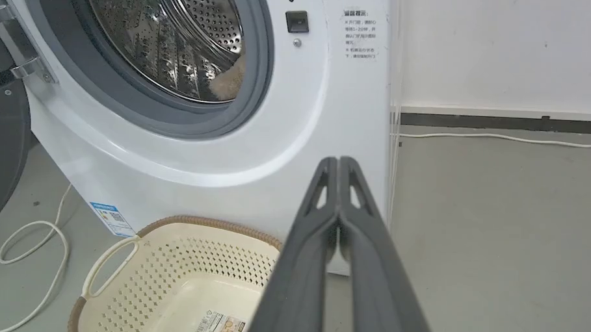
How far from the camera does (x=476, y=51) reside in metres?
0.73

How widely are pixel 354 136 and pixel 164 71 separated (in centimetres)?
37.0

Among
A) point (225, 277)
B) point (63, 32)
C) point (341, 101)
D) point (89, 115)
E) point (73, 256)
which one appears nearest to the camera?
point (341, 101)

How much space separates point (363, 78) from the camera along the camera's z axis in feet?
1.04

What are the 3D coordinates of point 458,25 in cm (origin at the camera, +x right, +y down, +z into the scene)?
(39.0, -34.1, 70.9)

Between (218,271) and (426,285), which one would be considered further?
(218,271)

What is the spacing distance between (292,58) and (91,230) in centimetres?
74.2

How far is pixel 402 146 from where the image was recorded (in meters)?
0.86

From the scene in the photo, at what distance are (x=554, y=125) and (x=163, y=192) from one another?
3.126 ft

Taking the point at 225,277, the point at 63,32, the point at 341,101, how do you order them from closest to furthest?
the point at 341,101 < the point at 63,32 < the point at 225,277

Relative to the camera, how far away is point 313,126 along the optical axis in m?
0.38

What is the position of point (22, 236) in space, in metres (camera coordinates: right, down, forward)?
(-0.685, 0.177, 0.858)

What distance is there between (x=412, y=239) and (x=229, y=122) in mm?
448

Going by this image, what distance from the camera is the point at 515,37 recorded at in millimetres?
682

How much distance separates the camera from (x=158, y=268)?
2.045 ft

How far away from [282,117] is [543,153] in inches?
29.05

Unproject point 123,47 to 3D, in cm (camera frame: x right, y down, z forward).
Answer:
(-28.0, -19.5, 53.3)

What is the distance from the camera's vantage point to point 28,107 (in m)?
0.49

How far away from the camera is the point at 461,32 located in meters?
0.72

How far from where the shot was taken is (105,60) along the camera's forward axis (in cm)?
51.5

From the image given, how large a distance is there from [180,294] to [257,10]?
552mm

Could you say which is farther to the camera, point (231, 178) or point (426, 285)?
point (426, 285)

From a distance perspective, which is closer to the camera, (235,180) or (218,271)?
(235,180)
